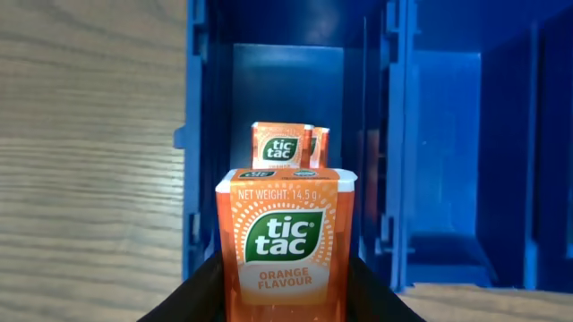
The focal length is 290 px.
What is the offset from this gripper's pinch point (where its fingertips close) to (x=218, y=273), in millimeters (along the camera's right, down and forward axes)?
(-17, -5, -16)

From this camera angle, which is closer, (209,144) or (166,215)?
(209,144)

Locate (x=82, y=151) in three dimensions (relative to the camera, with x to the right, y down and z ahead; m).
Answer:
(-0.143, -0.007, 0.208)

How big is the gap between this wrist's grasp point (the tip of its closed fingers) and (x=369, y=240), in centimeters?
7.1

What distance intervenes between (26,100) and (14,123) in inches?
0.73

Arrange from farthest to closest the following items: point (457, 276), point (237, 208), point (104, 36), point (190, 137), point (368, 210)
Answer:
point (104, 36)
point (457, 276)
point (368, 210)
point (190, 137)
point (237, 208)

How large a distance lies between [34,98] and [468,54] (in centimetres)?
31.9

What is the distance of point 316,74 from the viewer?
211mm

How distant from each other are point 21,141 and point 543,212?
33.9 cm

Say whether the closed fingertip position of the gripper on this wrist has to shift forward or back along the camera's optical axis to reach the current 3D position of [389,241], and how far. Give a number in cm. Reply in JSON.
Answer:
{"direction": "forward", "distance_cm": 3.6}

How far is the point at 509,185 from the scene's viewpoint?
183 mm

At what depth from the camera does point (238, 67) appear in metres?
0.21

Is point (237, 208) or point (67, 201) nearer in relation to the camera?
point (237, 208)

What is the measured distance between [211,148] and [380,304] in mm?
111

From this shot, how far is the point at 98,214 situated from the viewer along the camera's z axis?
0.21 meters

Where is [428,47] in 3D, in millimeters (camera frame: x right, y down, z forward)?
(106, -82, 207)

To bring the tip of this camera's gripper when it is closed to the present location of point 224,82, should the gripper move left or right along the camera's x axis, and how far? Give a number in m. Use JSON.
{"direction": "left", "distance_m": 0.034}

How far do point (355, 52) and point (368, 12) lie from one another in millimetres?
26

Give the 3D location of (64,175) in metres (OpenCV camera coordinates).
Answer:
(-0.156, 0.010, 0.208)

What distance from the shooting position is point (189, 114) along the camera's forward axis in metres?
0.12

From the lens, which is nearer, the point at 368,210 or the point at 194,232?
the point at 194,232

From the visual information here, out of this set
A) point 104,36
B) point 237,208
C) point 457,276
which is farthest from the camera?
point 104,36

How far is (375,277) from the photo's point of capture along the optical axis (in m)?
0.07

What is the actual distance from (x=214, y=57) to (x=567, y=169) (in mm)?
190

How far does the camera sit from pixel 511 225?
0.592ft

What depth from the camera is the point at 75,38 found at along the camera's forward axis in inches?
8.16

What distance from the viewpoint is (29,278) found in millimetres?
208
